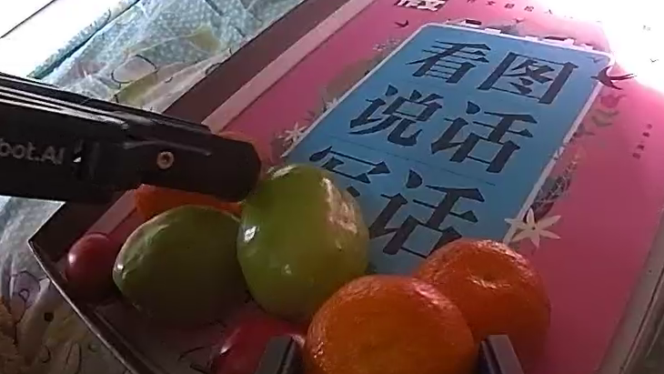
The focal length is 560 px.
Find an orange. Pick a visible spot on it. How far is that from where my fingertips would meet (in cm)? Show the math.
Where the fingertips would meet: at (396, 361), depth ~ 12.9 cm
Orange: at (389, 348), depth ~ 10.4 cm
Forward = object depth - fingertip depth = 10.4 - 12.9 = -2.5 cm
Right of the fingertips ~ -0.1 cm
Down from the fingertips ~ -1.0 cm
Total distance = sqrt(forward**2 + right**2 + down**2) = sqrt((-2.5)**2 + (-0.1)**2 + (-1.0)**2) = 2.7 cm
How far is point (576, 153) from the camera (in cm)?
21.1
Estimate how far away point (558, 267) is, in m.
0.176
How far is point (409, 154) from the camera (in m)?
0.231
